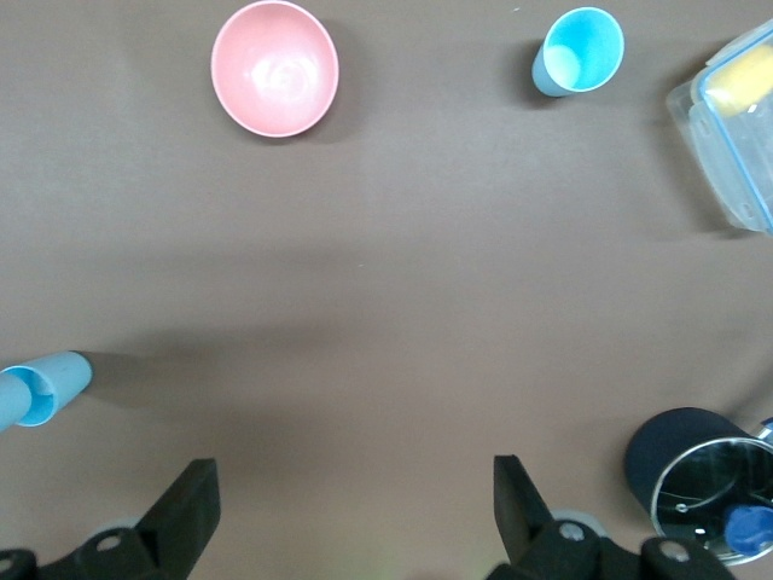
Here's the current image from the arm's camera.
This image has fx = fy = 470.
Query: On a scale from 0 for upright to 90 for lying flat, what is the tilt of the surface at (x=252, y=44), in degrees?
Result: 55
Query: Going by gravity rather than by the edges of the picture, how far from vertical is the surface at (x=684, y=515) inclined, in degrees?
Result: 57
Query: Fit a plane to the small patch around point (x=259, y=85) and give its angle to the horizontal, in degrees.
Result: 19
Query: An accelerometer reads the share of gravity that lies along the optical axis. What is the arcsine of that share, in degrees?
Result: 78
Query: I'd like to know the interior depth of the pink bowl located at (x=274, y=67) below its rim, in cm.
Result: 3
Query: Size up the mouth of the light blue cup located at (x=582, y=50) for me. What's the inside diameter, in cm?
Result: 7
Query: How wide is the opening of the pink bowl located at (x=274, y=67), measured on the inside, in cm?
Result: 13
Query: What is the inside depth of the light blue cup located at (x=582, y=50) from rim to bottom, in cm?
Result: 7
